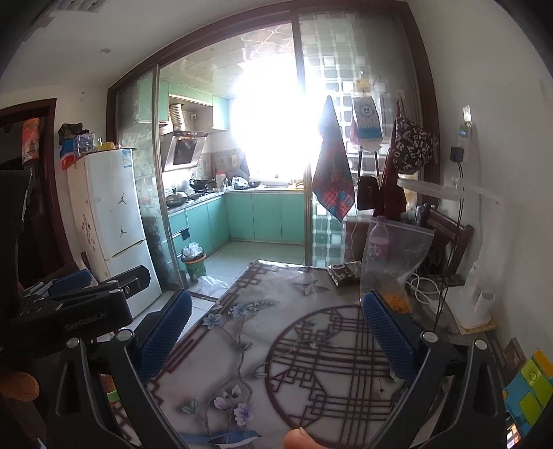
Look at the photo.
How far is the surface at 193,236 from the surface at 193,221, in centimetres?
17.7 cm

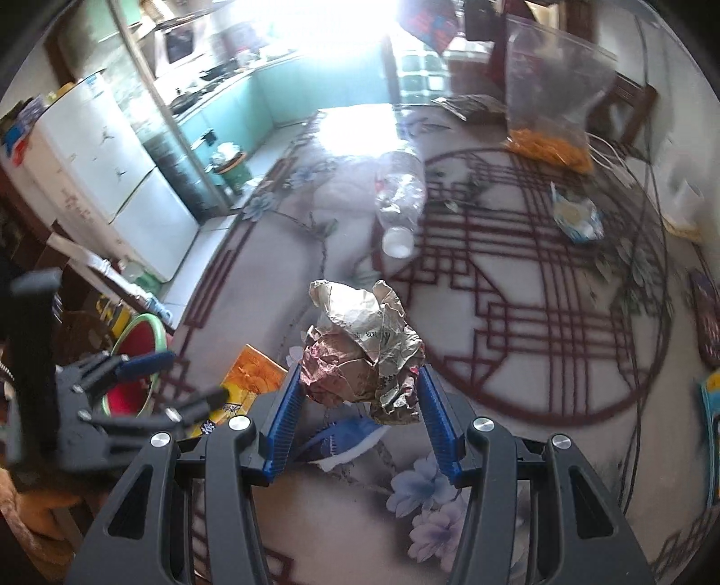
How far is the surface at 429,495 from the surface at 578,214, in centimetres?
36.2 cm

